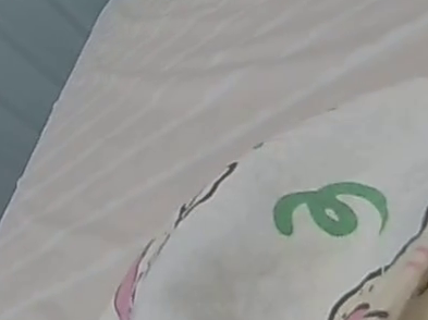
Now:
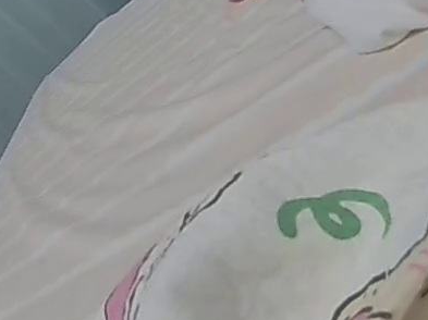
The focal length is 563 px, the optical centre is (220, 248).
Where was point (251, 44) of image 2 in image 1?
out of view
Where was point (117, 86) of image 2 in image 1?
out of view
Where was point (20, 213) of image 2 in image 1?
[138, 92]
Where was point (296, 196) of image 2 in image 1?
moved
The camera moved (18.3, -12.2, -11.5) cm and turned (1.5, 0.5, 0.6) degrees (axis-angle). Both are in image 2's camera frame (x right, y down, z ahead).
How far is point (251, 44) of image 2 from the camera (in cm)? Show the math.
Same point in image 1: out of view, so can't triangulate
Depth by eye ≈ 56.4 cm
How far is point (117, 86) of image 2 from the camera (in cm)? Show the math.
Same point in image 1: out of view, so can't triangulate
Depth by eye ≈ 84.2 cm
